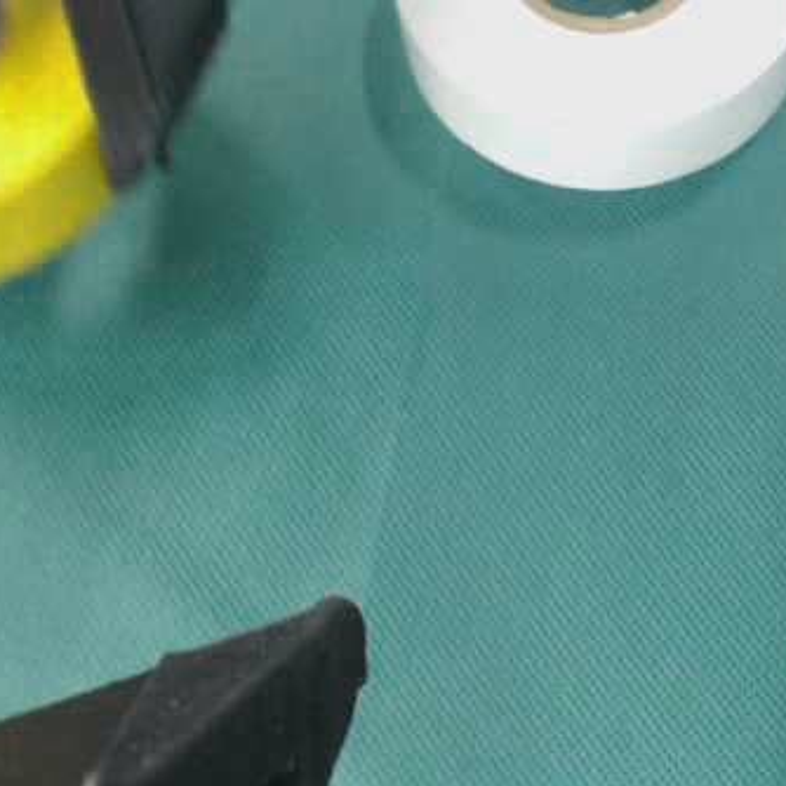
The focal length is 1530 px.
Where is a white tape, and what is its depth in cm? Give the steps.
Position in the image: (601, 83)
Opposite edges: (424, 95), (784, 95)
Apparent size = 784 - 424 = 360 px
True size: about 6.5 cm
Distance = focal length * true size / apparent size = 1530 * 6.5 / 360 = 27.6 cm
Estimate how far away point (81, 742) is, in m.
0.105
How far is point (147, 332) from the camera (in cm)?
27.0
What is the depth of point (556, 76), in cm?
26.2
